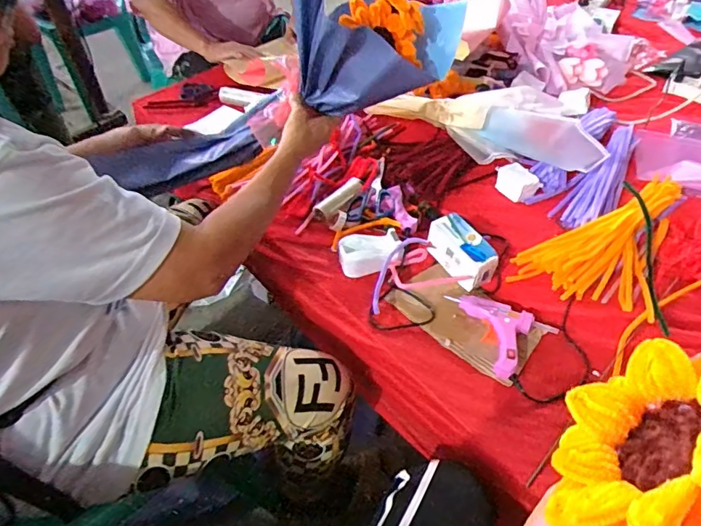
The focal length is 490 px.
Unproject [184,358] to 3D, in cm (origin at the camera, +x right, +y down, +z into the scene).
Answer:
(-21.8, 12.5, 66.4)

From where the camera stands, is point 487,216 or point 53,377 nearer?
point 53,377

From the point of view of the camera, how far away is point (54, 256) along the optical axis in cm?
48.8

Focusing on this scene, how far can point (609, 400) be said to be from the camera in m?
0.227

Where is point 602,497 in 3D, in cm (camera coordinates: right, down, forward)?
(10.1, 9.4, 19.5)

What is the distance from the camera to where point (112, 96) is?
6.533 feet

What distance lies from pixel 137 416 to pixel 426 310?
39.8cm

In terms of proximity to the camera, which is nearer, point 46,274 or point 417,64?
point 46,274

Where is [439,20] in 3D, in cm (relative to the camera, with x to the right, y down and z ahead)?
(14.0, -37.8, 75.2)

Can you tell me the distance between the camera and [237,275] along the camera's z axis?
146.2 cm

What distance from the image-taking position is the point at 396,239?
2.533 ft

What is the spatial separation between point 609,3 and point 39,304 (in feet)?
5.476

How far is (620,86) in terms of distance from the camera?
1118 millimetres

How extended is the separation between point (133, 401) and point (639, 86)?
1.226m

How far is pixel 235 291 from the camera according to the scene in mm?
1450

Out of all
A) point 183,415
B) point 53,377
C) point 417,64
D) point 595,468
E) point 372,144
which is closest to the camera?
point 595,468

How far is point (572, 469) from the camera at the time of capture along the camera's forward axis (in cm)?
21.6

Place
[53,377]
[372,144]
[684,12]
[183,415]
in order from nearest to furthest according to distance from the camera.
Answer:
[53,377] → [183,415] → [372,144] → [684,12]

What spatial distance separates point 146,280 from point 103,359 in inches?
5.67

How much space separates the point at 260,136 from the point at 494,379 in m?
0.491

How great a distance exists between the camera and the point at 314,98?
73.2 centimetres

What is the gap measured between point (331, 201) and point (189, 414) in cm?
40.9

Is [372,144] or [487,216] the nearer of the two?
[487,216]
